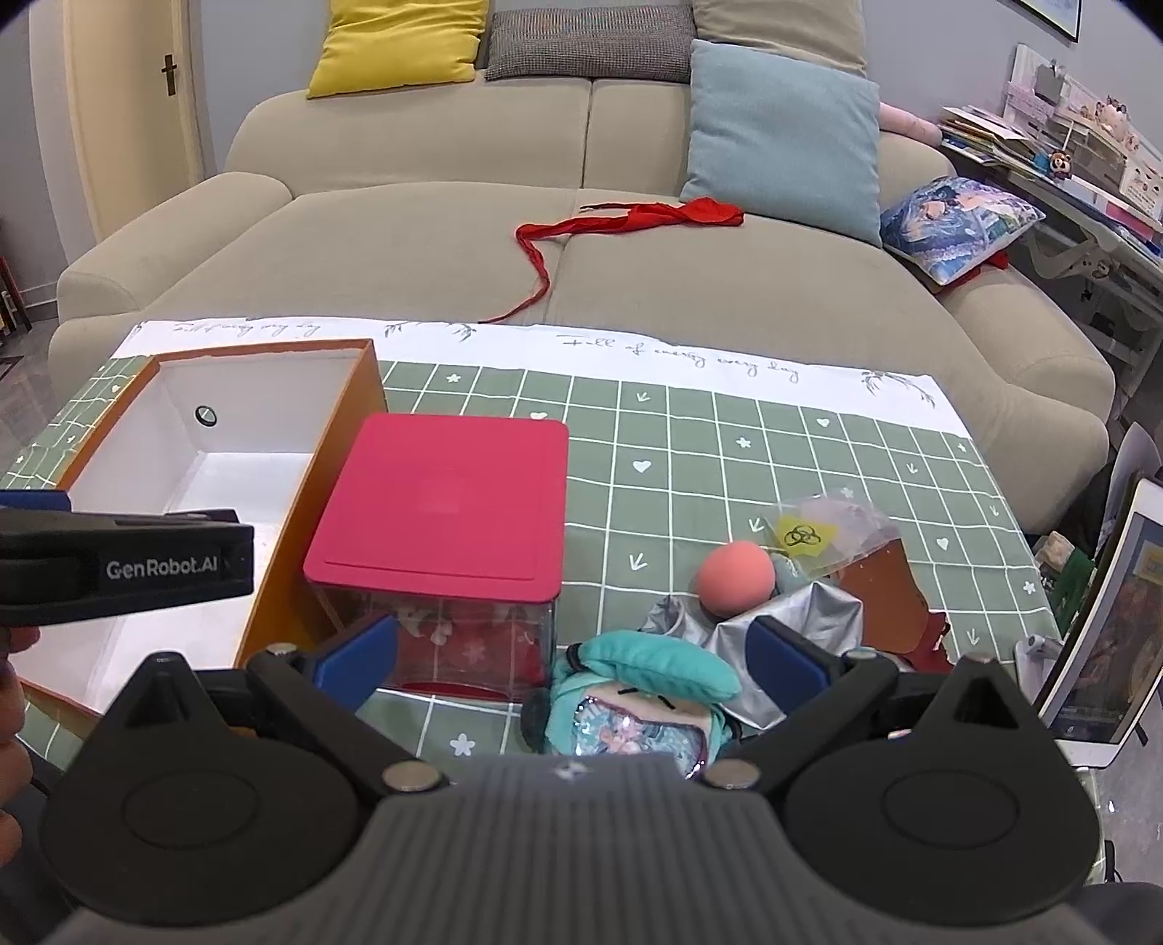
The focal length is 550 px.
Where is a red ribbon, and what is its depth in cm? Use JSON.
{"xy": [704, 211], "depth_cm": 82.3}
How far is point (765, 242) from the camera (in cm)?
80.7
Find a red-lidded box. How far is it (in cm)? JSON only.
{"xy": [442, 526], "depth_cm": 24.1}
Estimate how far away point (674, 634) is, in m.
0.291
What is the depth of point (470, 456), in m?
0.272
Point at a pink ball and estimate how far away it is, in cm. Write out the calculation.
Position in the image: (736, 576)
Edges: (698, 595), (771, 561)
Apparent span = √((771 − 698)² + (595 − 561)²) = 81 px
Physical span ≈ 5.1 cm
Distance = focal length × physical span / apparent span = 550 × 5.1 / 81 = 34.6 cm
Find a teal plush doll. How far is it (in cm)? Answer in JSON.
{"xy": [627, 690], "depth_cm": 27.4}
